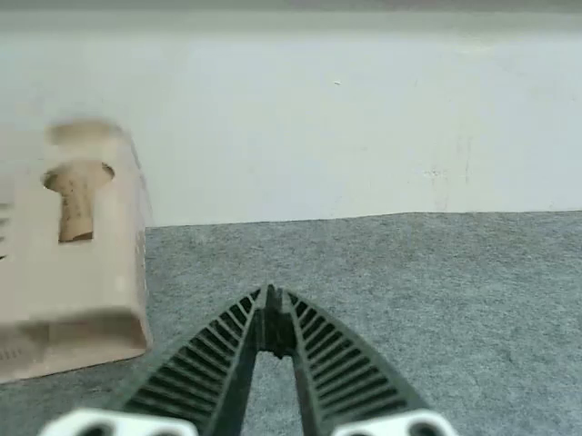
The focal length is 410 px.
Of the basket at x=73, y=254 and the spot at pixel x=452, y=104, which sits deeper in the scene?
The spot at pixel x=452, y=104 is deeper.
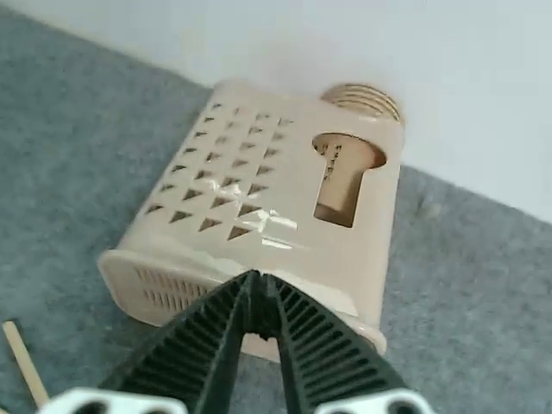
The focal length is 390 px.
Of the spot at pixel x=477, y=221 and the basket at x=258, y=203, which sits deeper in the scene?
The spot at pixel x=477, y=221 is deeper.
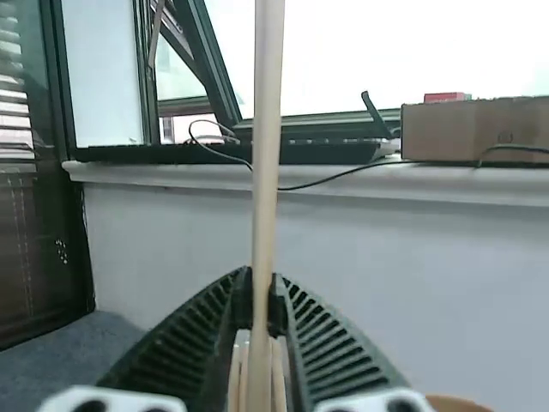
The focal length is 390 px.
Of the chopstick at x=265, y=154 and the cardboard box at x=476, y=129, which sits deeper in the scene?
The cardboard box is deeper.
